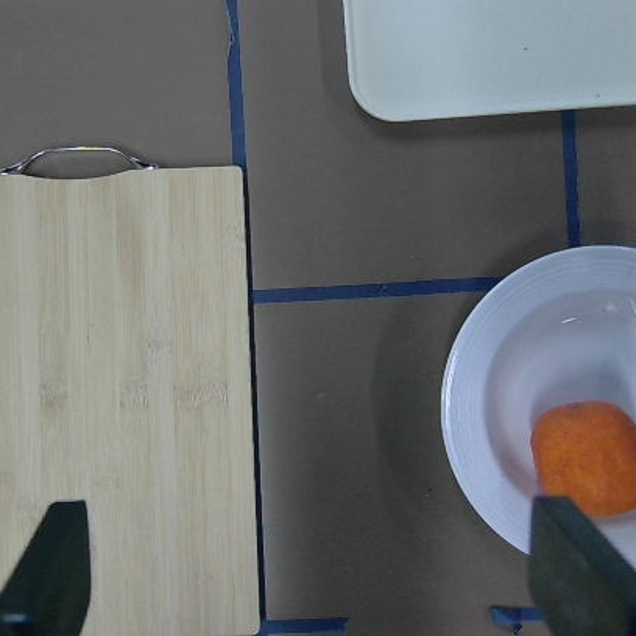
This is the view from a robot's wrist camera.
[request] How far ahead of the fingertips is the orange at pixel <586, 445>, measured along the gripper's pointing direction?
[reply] 30.3 centimeters
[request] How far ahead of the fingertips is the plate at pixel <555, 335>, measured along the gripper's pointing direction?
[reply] 35.9 centimeters
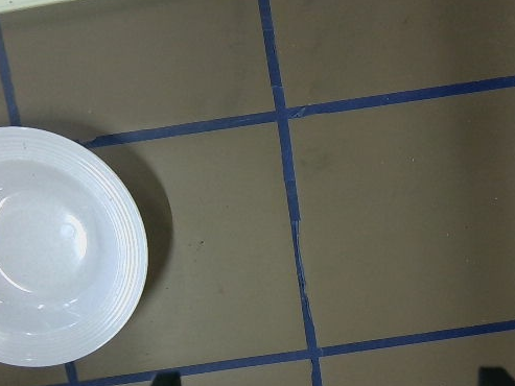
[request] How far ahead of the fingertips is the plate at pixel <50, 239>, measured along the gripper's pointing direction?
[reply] 30.8 centimeters
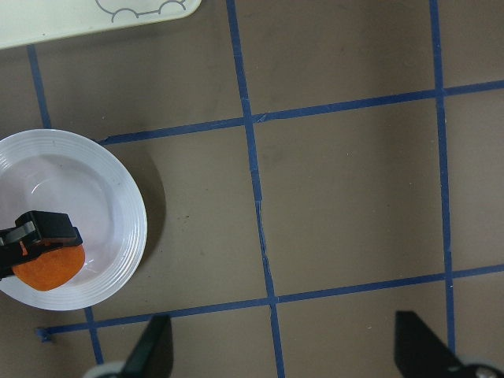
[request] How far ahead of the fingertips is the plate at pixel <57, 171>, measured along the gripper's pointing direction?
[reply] 29.5 centimeters
